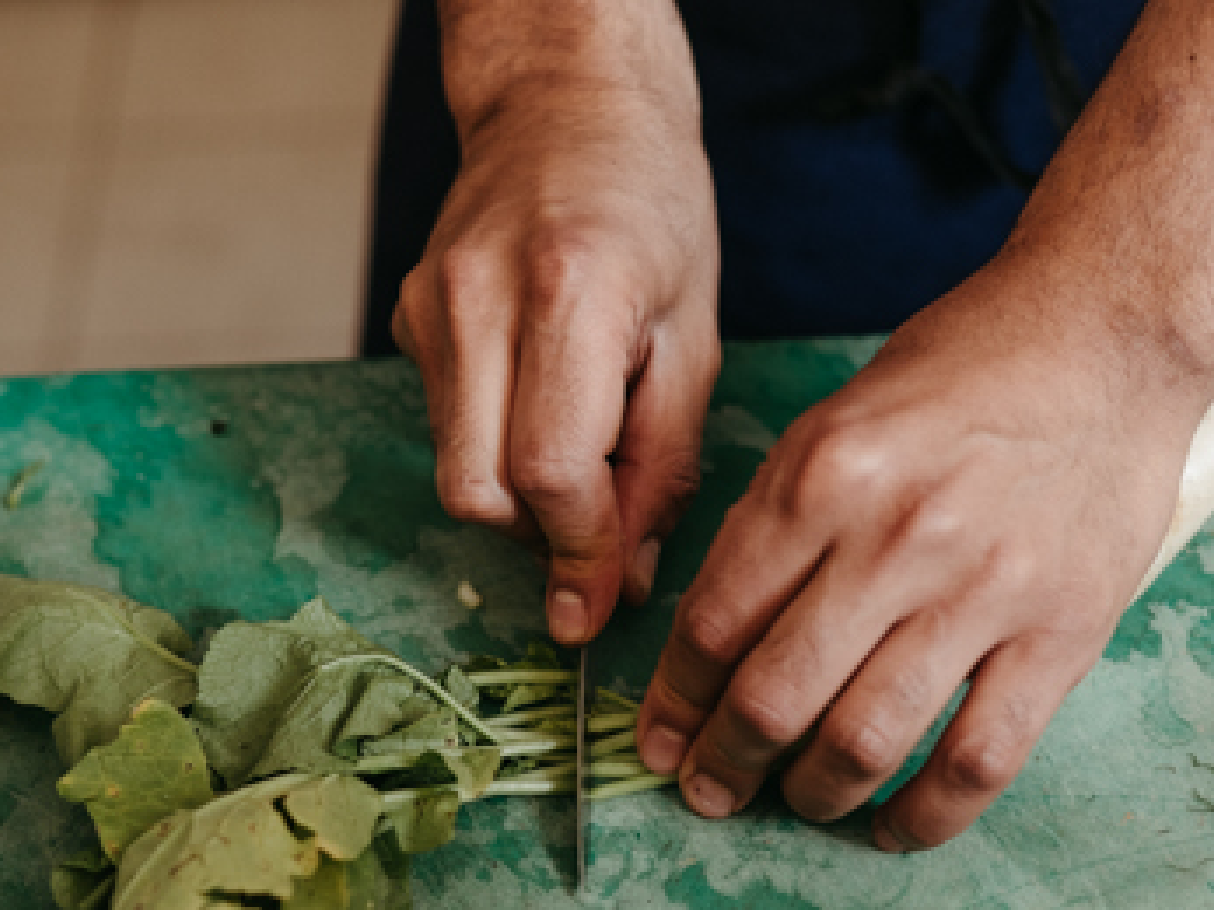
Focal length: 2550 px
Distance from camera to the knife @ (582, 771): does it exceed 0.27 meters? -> Yes.
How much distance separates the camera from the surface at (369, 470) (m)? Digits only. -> 0.766
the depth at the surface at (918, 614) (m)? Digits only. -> 0.632
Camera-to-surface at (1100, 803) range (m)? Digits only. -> 0.674
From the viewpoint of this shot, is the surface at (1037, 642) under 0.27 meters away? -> No.
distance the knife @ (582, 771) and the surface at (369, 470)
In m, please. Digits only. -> 0.141
